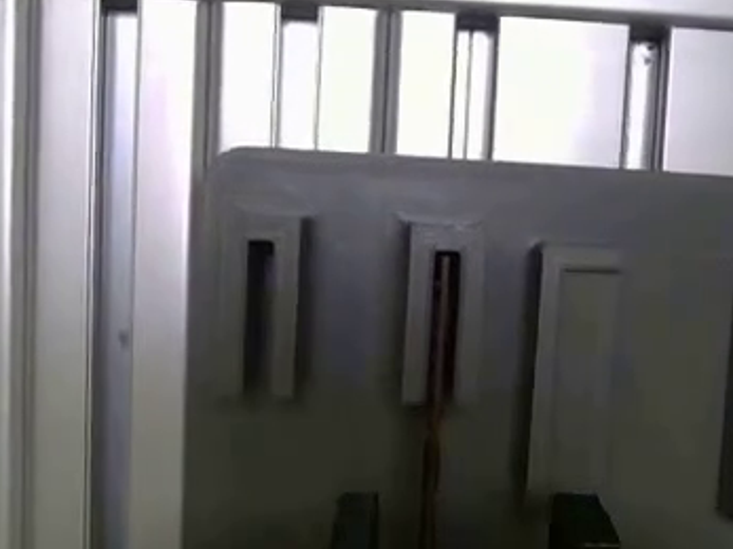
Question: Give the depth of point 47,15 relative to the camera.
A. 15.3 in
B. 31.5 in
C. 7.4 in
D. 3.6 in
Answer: C

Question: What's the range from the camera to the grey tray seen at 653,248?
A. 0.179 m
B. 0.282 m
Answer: A

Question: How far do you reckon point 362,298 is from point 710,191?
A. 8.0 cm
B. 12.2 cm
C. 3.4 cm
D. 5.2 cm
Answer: A

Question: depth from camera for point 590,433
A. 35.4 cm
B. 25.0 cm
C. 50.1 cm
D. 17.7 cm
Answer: D

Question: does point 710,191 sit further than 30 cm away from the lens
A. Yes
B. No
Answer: B

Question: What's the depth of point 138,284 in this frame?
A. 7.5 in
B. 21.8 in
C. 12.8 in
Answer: A

